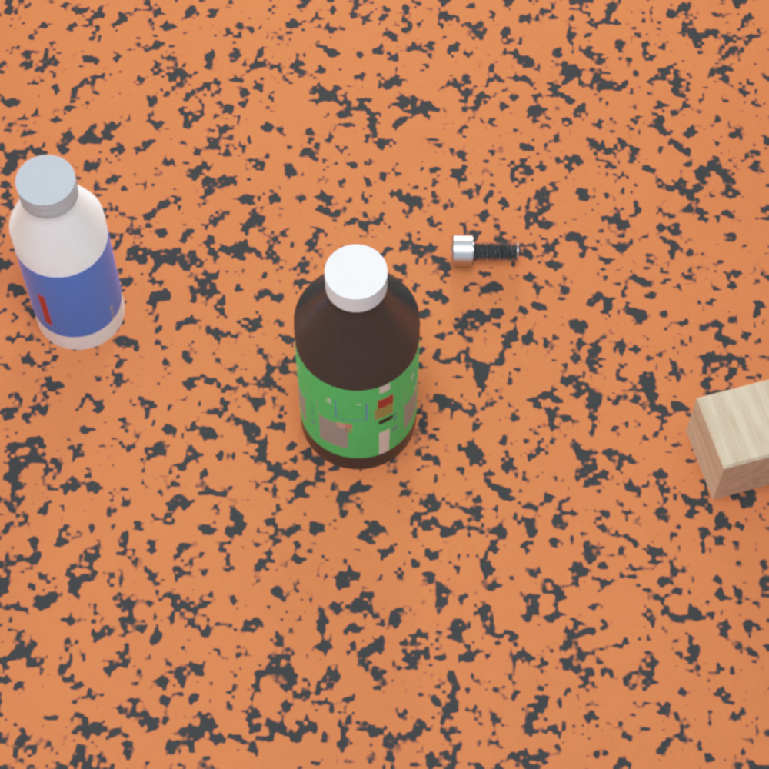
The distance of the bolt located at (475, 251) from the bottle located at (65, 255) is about 0.24 m.
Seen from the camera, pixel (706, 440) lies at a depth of 1.08 m.
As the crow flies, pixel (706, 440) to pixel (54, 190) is 0.36 m.
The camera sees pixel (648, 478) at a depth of 1.10 m.
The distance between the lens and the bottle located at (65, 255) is 1.05 m.
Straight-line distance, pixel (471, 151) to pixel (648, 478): 0.23 m.
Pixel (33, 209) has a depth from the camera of 1.02 m.
